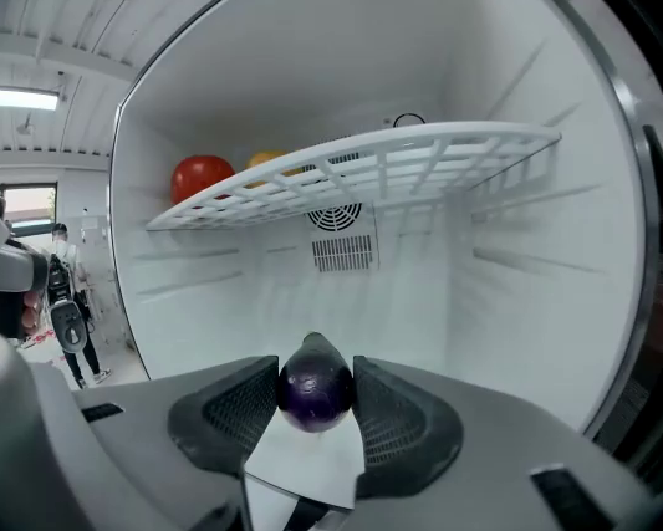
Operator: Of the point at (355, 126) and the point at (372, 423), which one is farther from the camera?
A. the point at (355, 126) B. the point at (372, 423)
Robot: A. the point at (355, 126)
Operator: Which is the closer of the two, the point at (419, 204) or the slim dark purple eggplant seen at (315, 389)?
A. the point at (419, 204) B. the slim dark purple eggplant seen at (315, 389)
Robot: B. the slim dark purple eggplant seen at (315, 389)
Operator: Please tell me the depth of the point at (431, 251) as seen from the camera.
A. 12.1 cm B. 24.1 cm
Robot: B. 24.1 cm
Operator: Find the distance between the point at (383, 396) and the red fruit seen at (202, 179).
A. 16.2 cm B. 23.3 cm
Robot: B. 23.3 cm
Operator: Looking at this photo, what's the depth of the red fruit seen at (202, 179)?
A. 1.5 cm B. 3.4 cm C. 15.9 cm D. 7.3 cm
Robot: C. 15.9 cm
